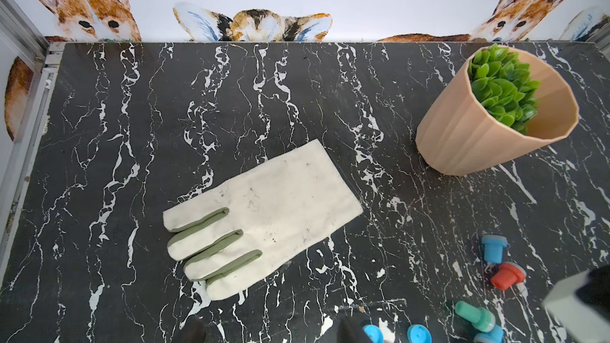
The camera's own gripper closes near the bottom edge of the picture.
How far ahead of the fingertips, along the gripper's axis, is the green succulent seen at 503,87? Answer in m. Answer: About 0.236 metres, forward only.
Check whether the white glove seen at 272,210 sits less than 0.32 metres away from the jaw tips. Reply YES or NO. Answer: YES.
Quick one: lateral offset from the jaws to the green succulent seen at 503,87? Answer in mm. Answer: From here, 271 millimetres to the right.
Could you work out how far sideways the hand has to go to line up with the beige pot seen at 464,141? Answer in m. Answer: Something like 0.247 metres to the right.
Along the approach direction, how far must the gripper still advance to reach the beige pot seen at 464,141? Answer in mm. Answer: 236 millimetres or so.
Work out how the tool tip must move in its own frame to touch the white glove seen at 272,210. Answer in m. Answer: The gripper should go 0.001 metres to the left, 0.072 metres down and 0.219 metres forward.
